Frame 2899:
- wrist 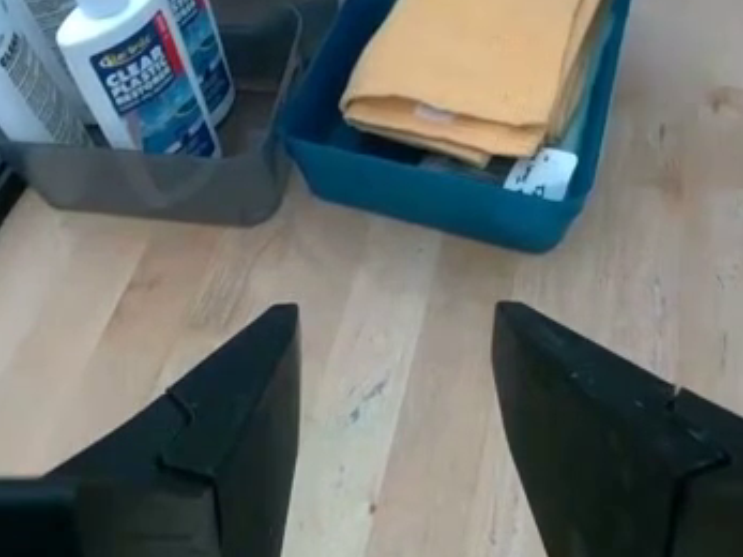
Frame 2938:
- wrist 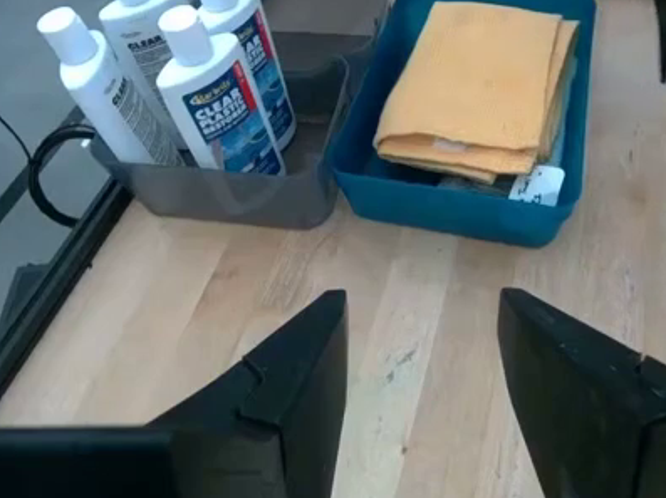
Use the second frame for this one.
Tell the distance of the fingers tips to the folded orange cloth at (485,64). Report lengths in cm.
38.6 cm from the fingertips.
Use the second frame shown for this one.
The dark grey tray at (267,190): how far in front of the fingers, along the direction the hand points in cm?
About 30.1 cm along the axis.
